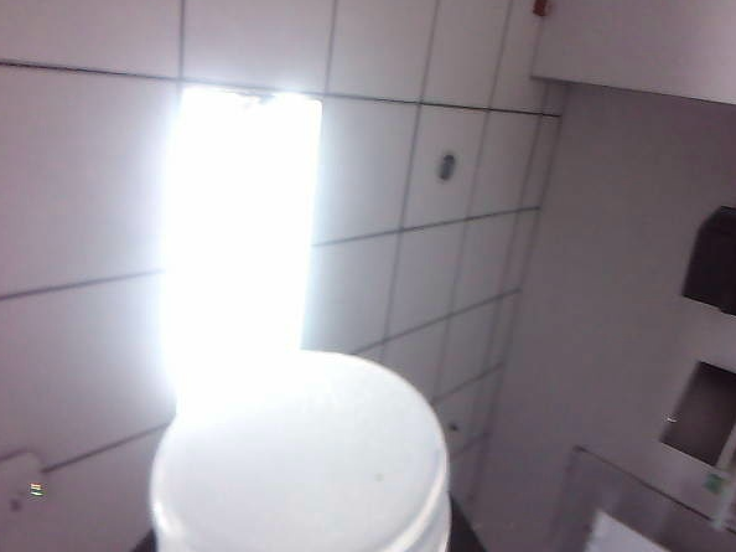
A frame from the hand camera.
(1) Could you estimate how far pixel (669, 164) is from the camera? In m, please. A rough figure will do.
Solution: 2.98 m from the camera.
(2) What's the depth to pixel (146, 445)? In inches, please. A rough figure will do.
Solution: The camera is 80 in from pixel (146, 445).
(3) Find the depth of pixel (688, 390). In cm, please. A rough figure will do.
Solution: Maybe 299 cm.
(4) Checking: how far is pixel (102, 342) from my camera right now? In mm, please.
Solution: Looks like 1790 mm.
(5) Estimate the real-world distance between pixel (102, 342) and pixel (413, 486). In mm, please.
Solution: 1919 mm
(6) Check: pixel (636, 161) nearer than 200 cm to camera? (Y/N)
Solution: N.
